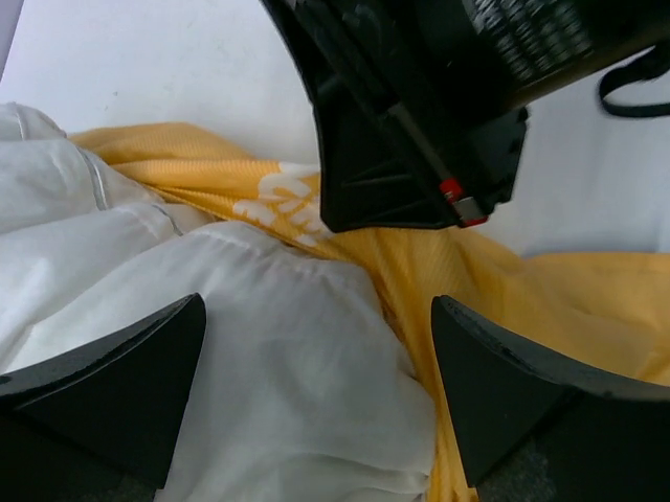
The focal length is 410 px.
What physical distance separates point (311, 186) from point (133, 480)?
0.474ft

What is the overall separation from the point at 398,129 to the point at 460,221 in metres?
0.04

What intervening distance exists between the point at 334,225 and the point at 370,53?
0.296 ft

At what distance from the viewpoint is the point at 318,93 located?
128 mm

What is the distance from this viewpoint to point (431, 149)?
0.11 m

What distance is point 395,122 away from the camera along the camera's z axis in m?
0.11

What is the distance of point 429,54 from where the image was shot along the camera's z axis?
0.331ft

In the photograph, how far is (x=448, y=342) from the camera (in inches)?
5.10

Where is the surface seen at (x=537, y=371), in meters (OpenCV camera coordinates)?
(0.040, 0.023, 0.079)

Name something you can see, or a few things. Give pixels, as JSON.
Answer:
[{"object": "pillow", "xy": [283, 356]}]

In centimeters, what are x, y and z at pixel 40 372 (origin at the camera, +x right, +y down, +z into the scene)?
(-5.8, 2.3, 8.1)

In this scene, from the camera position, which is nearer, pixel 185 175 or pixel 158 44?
pixel 185 175

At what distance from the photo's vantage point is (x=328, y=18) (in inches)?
3.93

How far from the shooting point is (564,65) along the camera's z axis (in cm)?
9.6

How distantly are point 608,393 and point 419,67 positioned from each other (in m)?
0.08

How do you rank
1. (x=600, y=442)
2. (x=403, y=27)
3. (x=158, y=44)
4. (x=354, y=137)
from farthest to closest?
(x=158, y=44)
(x=354, y=137)
(x=403, y=27)
(x=600, y=442)

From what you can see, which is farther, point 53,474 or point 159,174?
point 159,174

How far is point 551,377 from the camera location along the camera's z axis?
76mm
